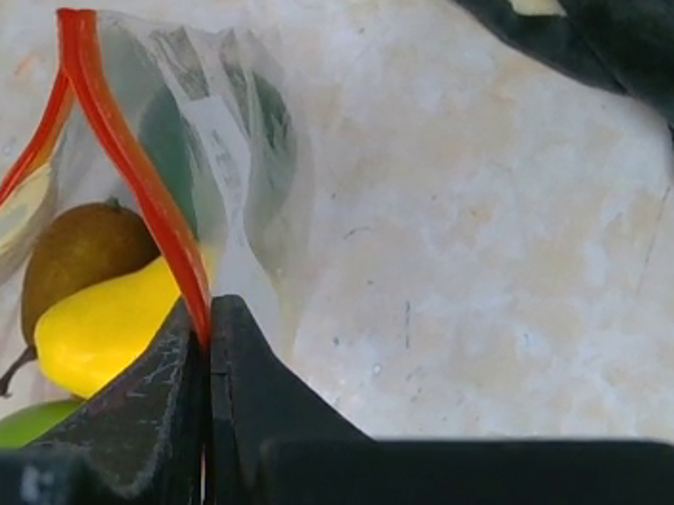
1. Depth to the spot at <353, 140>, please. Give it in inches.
The depth is 15.8 inches.
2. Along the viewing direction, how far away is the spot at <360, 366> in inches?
The spot at <360, 366> sits about 15.9 inches away.
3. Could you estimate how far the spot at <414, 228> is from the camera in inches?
Close to 16.1 inches.
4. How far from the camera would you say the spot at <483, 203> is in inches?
The camera is 16.5 inches from the spot at <483, 203>.
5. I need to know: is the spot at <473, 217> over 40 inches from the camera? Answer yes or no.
no
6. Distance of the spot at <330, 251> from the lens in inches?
It's roughly 15.7 inches from the lens.
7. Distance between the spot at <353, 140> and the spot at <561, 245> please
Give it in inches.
Estimated: 5.0 inches.
